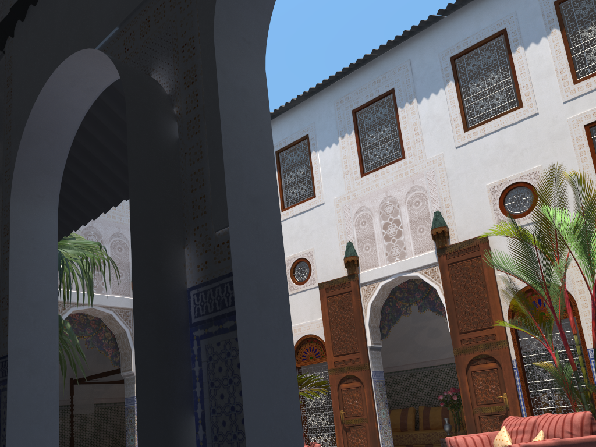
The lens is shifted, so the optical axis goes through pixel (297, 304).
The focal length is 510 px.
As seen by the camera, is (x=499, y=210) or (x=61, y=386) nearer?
(x=499, y=210)

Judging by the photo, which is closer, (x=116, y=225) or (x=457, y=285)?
(x=457, y=285)

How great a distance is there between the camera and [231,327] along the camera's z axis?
111cm

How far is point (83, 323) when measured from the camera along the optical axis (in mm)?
6207

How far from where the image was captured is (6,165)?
2041 mm

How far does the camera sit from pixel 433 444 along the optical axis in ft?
24.0

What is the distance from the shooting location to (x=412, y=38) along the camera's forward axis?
248 inches

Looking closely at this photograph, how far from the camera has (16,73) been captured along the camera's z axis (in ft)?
6.73

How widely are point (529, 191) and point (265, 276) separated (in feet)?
24.7

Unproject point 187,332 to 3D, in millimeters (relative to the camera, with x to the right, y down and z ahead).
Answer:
(-258, 67, 1192)

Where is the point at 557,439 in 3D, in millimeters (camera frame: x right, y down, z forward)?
(1730, 902, 3402)

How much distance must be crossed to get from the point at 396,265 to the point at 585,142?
228 cm

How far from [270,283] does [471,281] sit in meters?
4.87

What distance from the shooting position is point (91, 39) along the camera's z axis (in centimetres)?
166

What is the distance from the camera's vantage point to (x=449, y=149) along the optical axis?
583 cm

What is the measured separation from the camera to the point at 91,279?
4.45 metres

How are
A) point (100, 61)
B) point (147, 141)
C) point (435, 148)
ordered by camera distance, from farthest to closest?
point (435, 148), point (100, 61), point (147, 141)

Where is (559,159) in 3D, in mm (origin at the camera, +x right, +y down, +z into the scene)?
(2599, -1439, 5064)

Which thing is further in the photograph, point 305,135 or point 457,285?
point 305,135

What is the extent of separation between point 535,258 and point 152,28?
359 cm

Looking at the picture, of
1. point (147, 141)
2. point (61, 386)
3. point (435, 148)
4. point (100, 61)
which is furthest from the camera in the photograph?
point (61, 386)

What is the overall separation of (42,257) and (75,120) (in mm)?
455

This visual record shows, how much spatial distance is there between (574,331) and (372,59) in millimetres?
4690
